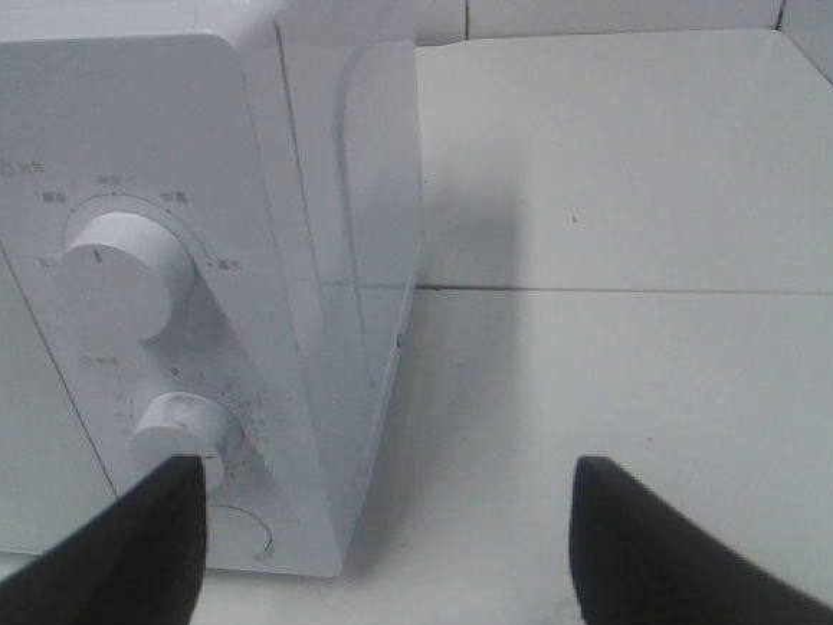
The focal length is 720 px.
Prompt: The distance from the gripper fingertips to the round button at <125, 272> is what? Measure in mm. Format: JSON
Response: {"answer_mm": 127}

Prompt: Lateral shift needed to align the end effector with the microwave at <177, 186>? Measure in mm. Format: JSON Count right as positive.
Response: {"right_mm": -59}

Prompt: What's the approach distance from the fingertips to the microwave at <177, 186>? Measure in mm. Format: JSON
Response: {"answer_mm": 108}

